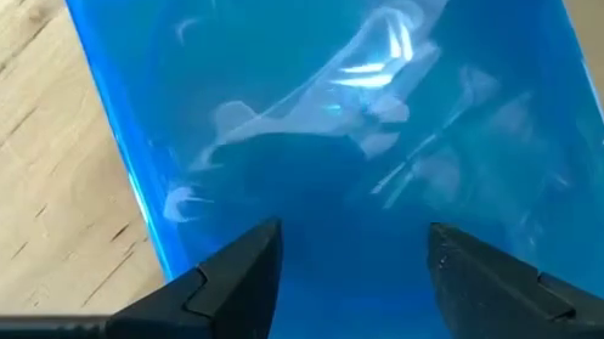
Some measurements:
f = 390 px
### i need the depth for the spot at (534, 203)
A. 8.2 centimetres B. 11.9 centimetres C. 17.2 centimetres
B

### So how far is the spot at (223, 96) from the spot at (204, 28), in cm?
2.0 centimetres

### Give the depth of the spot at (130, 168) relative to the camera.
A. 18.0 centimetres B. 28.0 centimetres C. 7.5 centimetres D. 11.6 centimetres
D

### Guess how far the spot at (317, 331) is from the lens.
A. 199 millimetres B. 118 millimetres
B

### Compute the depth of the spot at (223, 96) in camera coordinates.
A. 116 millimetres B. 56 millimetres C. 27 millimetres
A

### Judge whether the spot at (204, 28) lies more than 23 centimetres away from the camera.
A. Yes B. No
B

